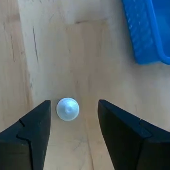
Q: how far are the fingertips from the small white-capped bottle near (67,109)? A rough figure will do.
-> 0.01 meters.
